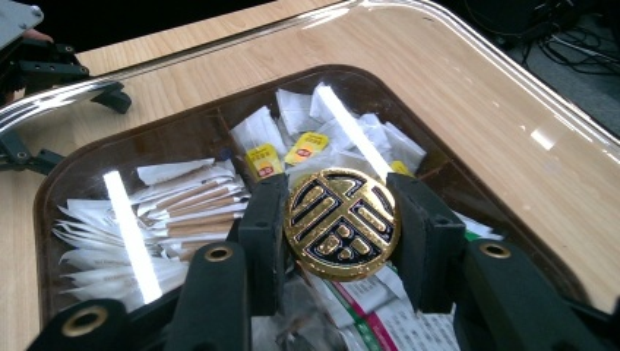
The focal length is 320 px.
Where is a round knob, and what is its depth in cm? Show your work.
Location: (341, 223)
Edges: (342, 168), (342, 280)
Span in the image = 280 - 168 = 112 px
Real span ≈ 3.3 cm
Depth = focal length * real span / span in the image = 320 * 3.3 / 112 = 9.4 cm
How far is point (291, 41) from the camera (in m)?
0.396
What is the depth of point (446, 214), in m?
0.075
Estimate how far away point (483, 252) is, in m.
0.066
